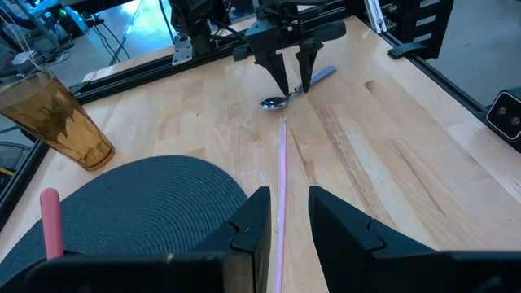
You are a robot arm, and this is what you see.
Pushing a blind up over this picture from the bottom, which disappears first: the spoon at (273, 102) or the pink stick at (50, 198)?
A) the pink stick
B) the spoon
A
When shrinking the frame from the left edge only, which survives the crop longest, the pink stick at (50, 198) or the thin pink plastic straw at (281, 218)?
A) the thin pink plastic straw
B) the pink stick
A
Is it wrong to say that the spoon at (273, 102) sits right of the pink stick at (50, 198) from the camera's point of view?
A) no
B) yes
A
If this scene were split into depth-ordered layers for compositing, would the layer for the pink stick at (50, 198) sit below the layer for the spoon at (273, 102)?
A) yes
B) no
B
If rows were numbered upward starting from the bottom edge, which of the pink stick at (50, 198) or the spoon at (273, 102) would be in a higher-numbered row?
A) the pink stick
B) the spoon
B
